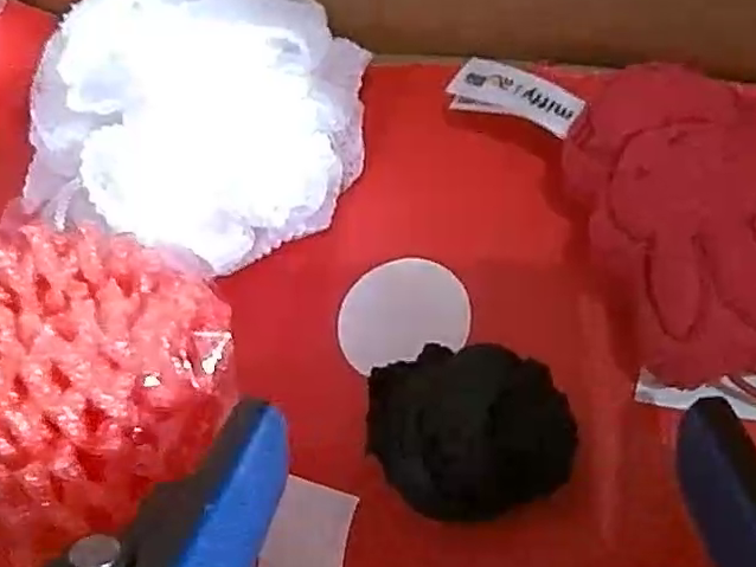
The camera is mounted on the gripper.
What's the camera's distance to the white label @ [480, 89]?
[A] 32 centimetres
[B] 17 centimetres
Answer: [B]
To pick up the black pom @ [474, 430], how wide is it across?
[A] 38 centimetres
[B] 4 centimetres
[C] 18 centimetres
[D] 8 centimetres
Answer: [B]
